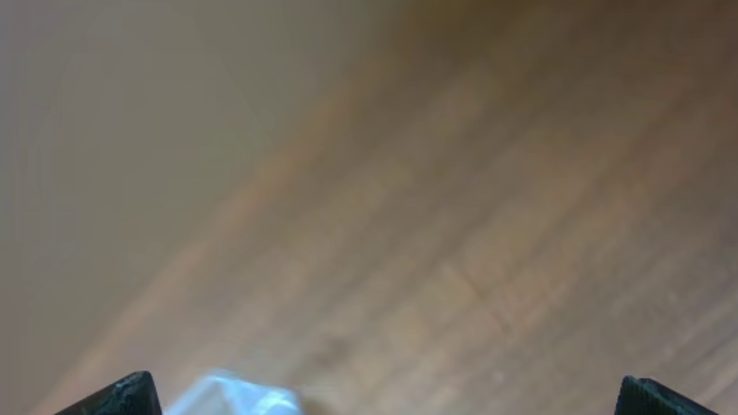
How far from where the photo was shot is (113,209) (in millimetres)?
549

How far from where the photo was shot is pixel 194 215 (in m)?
0.618

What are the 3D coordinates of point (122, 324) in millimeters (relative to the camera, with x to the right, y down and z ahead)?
(-333, 159, 663)

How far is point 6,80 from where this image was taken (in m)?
0.418

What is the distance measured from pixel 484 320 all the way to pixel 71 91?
426 mm

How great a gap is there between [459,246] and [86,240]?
0.418 metres

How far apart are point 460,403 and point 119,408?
37.3 centimetres

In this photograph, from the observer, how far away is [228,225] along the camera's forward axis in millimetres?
631

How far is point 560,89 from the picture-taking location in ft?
1.534

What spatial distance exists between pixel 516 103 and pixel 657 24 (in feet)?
0.488

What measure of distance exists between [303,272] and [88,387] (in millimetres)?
361

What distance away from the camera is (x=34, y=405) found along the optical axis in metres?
0.675

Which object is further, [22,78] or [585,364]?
[22,78]

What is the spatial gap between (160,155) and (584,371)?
1.554ft

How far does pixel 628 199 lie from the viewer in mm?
398

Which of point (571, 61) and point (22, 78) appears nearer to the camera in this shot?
point (22, 78)

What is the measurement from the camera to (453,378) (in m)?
0.417

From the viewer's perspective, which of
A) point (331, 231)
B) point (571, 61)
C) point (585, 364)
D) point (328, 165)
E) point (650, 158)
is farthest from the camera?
point (328, 165)

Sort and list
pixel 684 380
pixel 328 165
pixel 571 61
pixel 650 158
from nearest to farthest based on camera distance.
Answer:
pixel 684 380
pixel 650 158
pixel 571 61
pixel 328 165

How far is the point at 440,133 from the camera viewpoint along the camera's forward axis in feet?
1.706

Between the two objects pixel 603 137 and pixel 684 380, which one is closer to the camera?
pixel 684 380

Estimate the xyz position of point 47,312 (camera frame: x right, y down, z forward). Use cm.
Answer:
(-38.3, 12.6, 58.9)

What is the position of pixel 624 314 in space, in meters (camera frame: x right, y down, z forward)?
(0.206, 0.086, 0.368)
